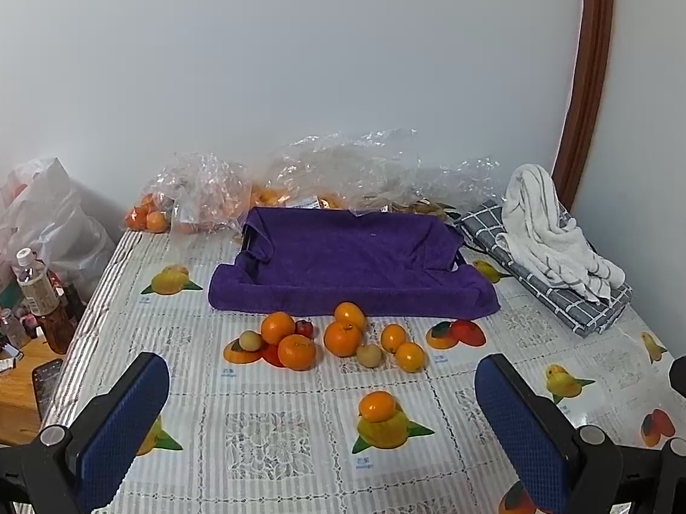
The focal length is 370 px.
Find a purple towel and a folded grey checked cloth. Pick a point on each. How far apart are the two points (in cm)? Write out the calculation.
Purple towel: at (353, 261), depth ~ 56.0 cm
Folded grey checked cloth: at (582, 315), depth ~ 44.3 cm
Offset across the image ~ 34.7 cm
Depth offset = 56.0 - 44.3 = 11.7 cm
Distance = sqrt(offset across the image**2 + depth offset**2) = sqrt(34.7**2 + 11.7**2) = 36.6 cm
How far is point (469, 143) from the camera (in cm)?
72.0
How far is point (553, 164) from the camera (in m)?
0.773
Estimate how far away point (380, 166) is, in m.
0.661
